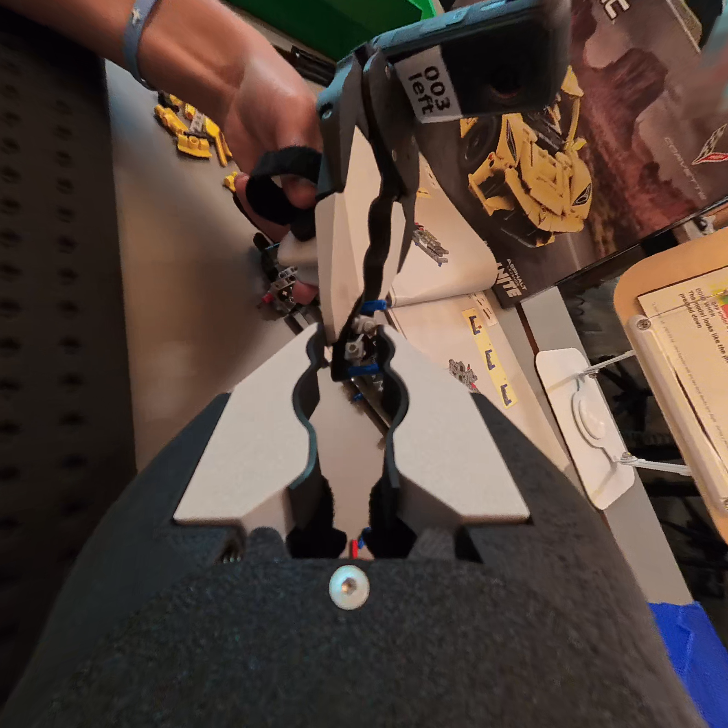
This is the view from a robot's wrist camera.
Prompt: Need depth of the surface at (455, 66) from the camera.
Response: 168 millimetres

Prompt: Give me the depth of the surface at (663, 106).
Response: 325 millimetres

Prompt: Give an estimate of the distance between the surface at (663, 106) and the surface at (533, 107).
Response: 283 millimetres

Prompt: Give the depth of the surface at (48, 63) relative to the camera.
Response: 217 millimetres

Prompt: Checking: how far is the surface at (271, 284) from my camera right now?
Response: 258 millimetres

Prompt: How far is the surface at (91, 497) from where the picture was taken?
Response: 161 millimetres

